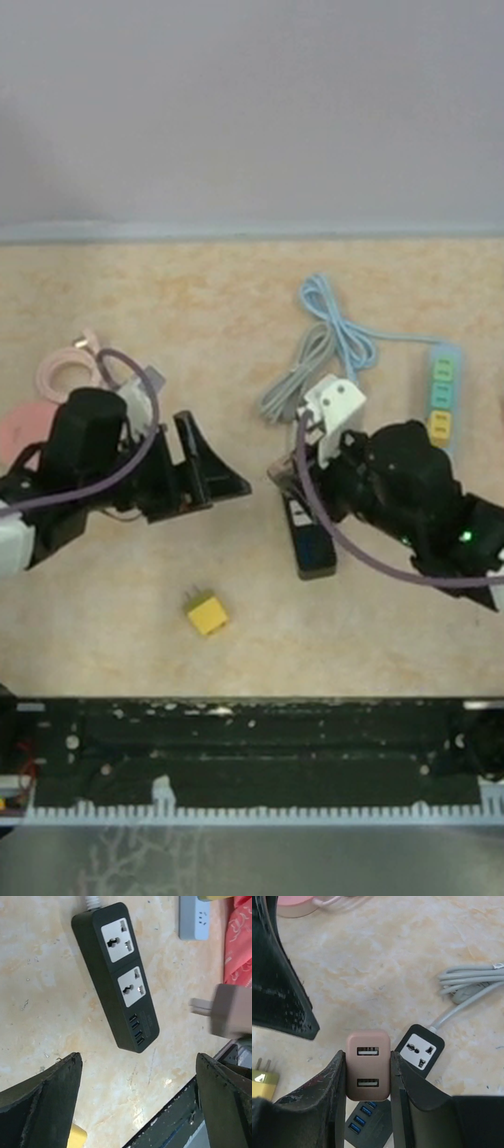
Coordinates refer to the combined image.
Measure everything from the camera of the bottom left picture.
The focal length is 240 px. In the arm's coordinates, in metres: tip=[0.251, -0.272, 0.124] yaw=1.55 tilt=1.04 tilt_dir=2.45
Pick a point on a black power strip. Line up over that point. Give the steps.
Black power strip: at (118, 972)
Spot straight below the gripper: (52, 1037)
Error right in the picture ≈ 0.056 m
Error up in the picture ≈ 0.062 m
Picture right, in the arm's axes = (cos(yaw), sin(yaw)) = (cos(1.55), sin(1.55)) = (0.021, 1.000)
Picture up, in the arm's axes = (-sin(yaw), cos(yaw)) = (-1.000, 0.021)
Move = error right * picture right + error up * picture up = 0.056 * (0.021, 1.000) + 0.062 * (-1.000, 0.021) = (-0.061, 0.057) m
New position = tip + move = (0.251, -0.272) + (-0.061, 0.057) = (0.190, -0.215) m
Distance to move = sqrt((-0.061)^2 + 0.057^2) = 0.083 m
Lined up already (within 0.02 m)? 0.083 >= 0.02, so no
